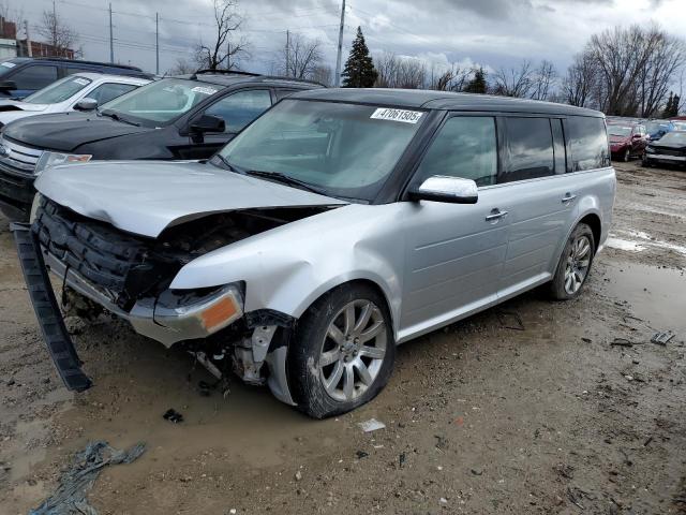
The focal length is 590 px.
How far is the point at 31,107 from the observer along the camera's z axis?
27.3ft

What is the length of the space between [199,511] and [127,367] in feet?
4.63

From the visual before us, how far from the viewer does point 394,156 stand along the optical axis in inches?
142

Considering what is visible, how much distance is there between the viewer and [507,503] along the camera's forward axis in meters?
2.79

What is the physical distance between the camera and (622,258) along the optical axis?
7754 millimetres

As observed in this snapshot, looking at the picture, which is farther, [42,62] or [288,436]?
[42,62]

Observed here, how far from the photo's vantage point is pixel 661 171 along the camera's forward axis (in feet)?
73.3

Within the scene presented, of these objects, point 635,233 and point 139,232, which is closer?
point 139,232

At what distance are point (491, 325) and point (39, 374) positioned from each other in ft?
11.2

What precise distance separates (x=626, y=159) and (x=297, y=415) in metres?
25.7

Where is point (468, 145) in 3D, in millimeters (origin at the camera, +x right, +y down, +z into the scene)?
(863, -768, 4031)

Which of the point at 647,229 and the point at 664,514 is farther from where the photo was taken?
the point at 647,229

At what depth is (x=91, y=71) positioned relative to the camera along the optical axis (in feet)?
36.9

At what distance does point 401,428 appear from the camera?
333 cm

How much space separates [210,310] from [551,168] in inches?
135

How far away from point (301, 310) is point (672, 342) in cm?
366

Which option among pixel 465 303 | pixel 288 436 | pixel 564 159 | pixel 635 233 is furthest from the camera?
pixel 635 233

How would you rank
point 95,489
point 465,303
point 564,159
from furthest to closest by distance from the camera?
point 564,159 → point 465,303 → point 95,489

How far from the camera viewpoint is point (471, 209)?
12.8 feet

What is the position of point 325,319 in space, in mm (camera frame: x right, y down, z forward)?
(-91, 317, 3025)

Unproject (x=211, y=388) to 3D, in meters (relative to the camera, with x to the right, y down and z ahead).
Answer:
(-0.79, 0.79, 3.54)

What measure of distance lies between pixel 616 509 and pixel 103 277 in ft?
8.84

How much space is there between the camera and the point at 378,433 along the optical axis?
3.25 m
